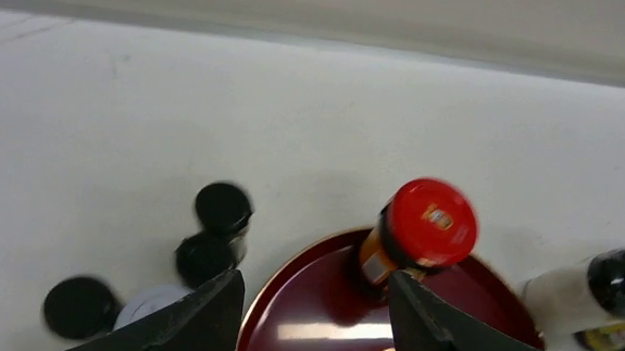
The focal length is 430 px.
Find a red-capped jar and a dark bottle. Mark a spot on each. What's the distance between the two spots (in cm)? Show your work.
Red-capped jar: pixel (426, 232), depth ≈ 28.9 cm
Dark bottle: pixel (616, 286), depth ≈ 34.5 cm
Offset across the image ≈ 17.6 cm
Depth offset = 34.5 - 28.9 = 5.6 cm
Total distance = √(offset across the image² + depth offset²) = √(17.6² + 5.6²) = 18.5 cm
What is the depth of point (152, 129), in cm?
42.3
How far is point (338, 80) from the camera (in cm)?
49.8
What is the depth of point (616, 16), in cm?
53.0
